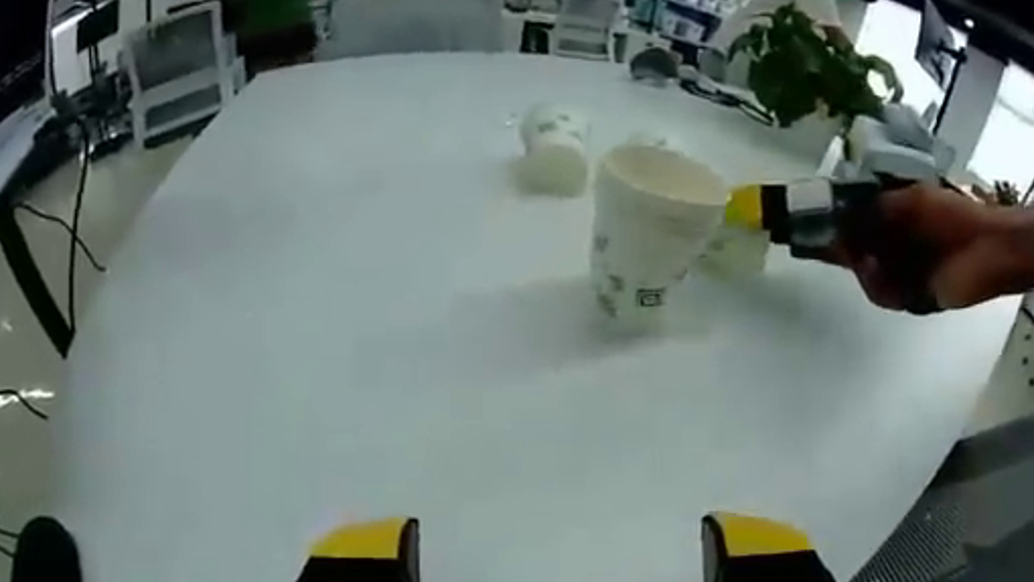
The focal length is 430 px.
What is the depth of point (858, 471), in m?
0.217
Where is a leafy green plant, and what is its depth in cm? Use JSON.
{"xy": [805, 69], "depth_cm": 57.6}
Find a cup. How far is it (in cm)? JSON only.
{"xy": [657, 215], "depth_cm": 20.5}
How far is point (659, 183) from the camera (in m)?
0.243
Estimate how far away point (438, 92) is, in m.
0.624
